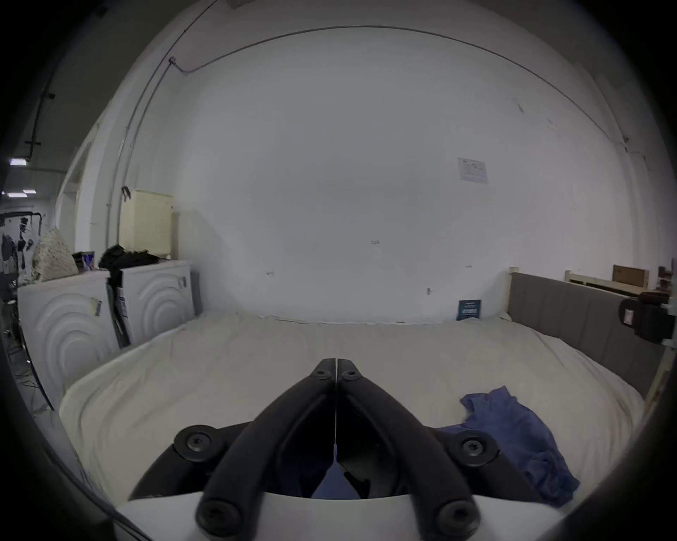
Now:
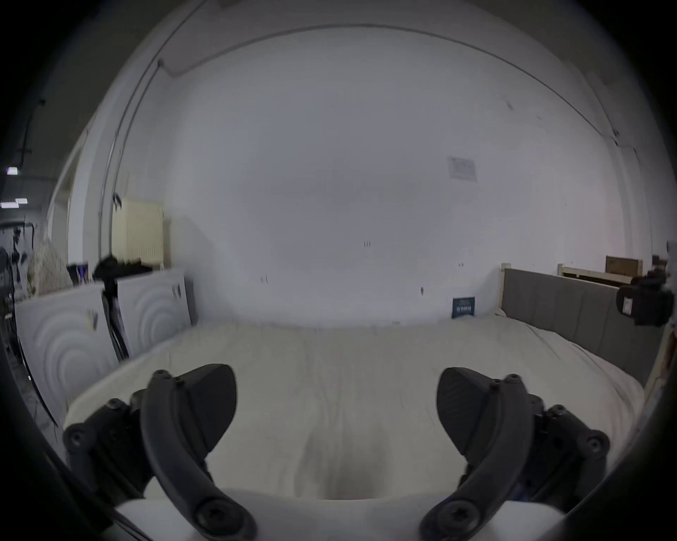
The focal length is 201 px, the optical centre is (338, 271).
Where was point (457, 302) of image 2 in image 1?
[463, 304]
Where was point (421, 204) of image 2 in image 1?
[431, 204]
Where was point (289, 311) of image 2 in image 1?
[293, 306]
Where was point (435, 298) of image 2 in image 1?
[441, 299]
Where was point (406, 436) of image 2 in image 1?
hidden
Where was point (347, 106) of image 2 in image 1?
[359, 104]
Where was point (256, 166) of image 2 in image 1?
[266, 161]
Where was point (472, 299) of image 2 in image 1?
[478, 302]
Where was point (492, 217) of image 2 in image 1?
[500, 220]
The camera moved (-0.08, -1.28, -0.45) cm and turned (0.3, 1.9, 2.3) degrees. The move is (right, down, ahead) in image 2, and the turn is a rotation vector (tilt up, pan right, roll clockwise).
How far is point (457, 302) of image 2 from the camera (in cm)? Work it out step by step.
In image 1: (463, 304)
Lens distortion: too large to triangulate
Depth by eye: about 115.2 cm
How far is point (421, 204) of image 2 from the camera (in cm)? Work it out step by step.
In image 1: (431, 204)
Lens distortion: too large to triangulate
Depth by eye: about 111.0 cm
